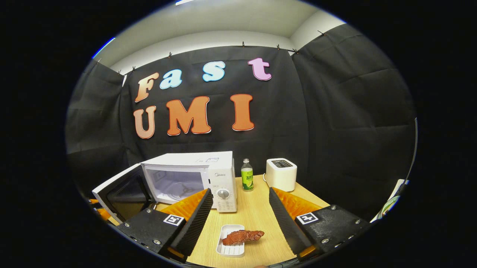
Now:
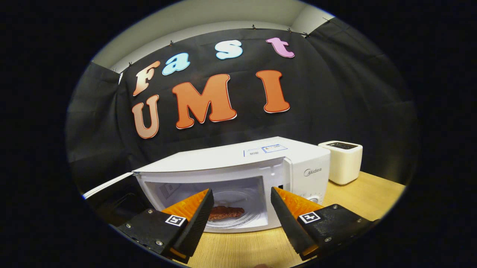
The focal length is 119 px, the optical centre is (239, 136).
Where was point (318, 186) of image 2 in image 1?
[224, 183]
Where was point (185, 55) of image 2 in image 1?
[179, 72]
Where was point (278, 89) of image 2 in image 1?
[246, 111]
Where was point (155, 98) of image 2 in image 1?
[153, 108]
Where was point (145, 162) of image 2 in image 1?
[140, 155]
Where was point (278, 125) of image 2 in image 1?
[242, 140]
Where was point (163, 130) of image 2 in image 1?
[157, 134]
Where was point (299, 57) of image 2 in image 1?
[275, 79]
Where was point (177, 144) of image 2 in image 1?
[166, 146]
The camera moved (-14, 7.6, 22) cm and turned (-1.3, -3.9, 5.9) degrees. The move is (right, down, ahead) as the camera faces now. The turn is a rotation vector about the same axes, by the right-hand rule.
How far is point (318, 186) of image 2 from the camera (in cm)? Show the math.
Same point in image 1: (224, 183)
Lens distortion: too large to triangulate
Depth ≈ 15.7 cm
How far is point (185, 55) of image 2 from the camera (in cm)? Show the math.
Same point in image 1: (179, 72)
Lens distortion: too large to triangulate
Depth ≈ 60.5 cm
